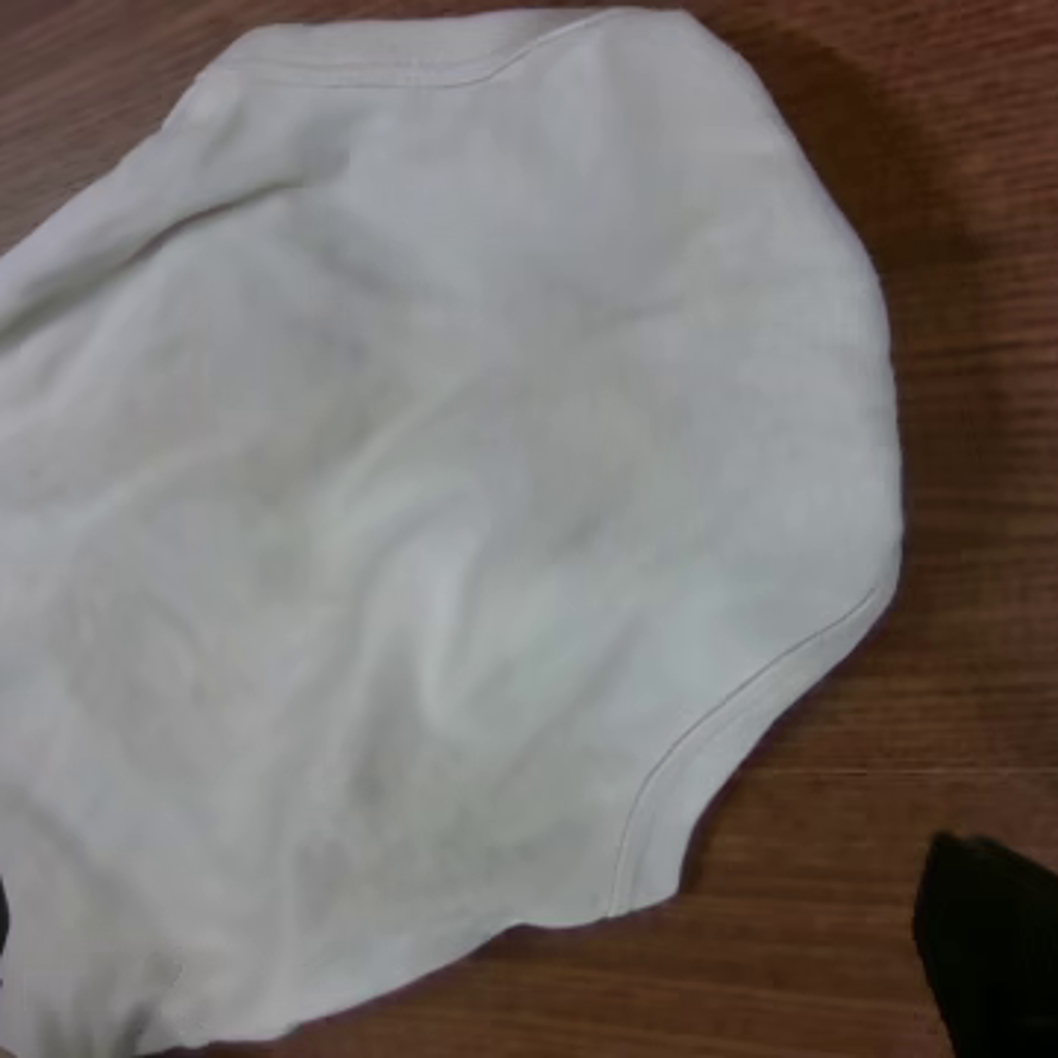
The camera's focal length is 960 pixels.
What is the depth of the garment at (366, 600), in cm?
22.3
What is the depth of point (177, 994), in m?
0.25
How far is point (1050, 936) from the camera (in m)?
0.07
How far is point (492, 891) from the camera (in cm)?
21.4
